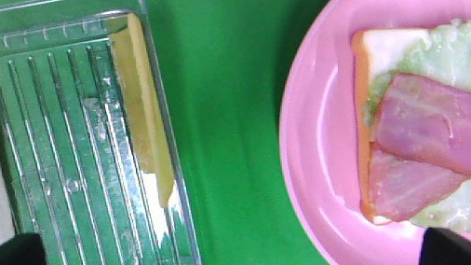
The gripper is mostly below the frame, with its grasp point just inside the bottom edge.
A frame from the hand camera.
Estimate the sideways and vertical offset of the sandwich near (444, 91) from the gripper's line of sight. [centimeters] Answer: 12 cm right; 1 cm up.
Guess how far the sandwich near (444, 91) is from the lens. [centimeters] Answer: 25 cm.
